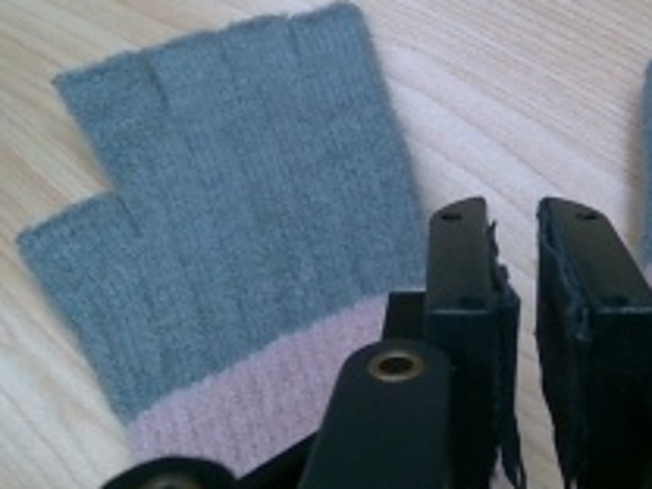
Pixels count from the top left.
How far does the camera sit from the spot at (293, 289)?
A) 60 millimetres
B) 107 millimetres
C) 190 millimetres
C

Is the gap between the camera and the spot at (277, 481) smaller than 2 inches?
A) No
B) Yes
A

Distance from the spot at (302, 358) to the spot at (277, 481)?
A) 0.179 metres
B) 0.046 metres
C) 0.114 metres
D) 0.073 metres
C

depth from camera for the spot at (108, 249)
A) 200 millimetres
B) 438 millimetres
A

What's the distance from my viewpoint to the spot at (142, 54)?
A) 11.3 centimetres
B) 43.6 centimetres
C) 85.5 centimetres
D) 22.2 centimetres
D

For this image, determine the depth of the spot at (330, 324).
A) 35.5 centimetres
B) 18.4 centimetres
B

